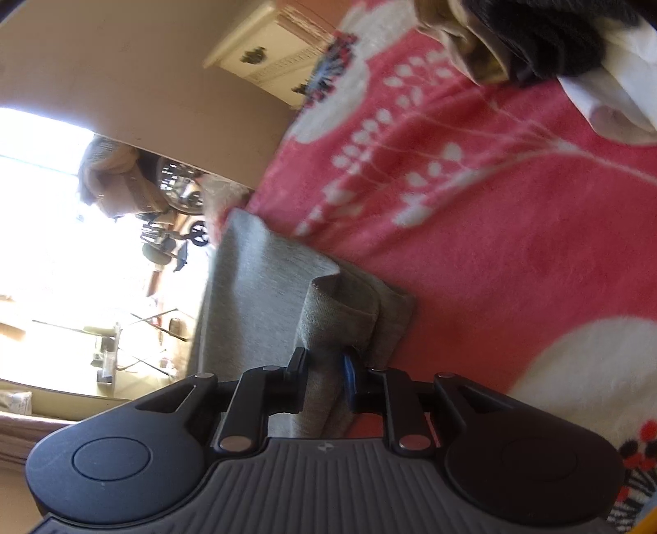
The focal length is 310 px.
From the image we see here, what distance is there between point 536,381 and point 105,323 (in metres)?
2.17

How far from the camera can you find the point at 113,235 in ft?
7.76

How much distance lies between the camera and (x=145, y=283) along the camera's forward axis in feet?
8.99

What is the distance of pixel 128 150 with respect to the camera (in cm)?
104.4

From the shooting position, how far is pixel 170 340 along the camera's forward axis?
2.10 metres

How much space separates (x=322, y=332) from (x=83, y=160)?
156.3 cm

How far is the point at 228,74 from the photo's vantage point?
93.0 centimetres

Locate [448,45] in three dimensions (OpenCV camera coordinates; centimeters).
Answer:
(7.2, -14.0, 13.0)

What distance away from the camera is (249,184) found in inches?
48.49

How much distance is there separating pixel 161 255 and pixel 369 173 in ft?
6.06

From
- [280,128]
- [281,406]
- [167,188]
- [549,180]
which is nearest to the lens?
[281,406]

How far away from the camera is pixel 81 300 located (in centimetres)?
217.5

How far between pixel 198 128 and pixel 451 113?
1124mm

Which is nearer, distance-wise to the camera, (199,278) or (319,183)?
(319,183)

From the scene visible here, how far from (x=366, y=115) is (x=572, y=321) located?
198 mm

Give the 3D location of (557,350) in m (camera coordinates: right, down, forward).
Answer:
(0.098, 0.029, 0.101)

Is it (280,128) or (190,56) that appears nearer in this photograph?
(190,56)

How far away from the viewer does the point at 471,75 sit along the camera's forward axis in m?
0.14

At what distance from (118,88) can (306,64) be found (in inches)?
28.67

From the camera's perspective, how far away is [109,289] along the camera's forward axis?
2.55 m

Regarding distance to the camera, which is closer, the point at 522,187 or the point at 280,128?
the point at 522,187

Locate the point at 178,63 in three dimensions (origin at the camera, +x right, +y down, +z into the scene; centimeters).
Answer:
(-54.3, -79.9, 80.5)

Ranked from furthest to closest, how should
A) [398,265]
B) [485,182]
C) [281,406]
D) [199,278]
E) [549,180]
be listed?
[199,278] → [398,265] → [485,182] → [549,180] → [281,406]
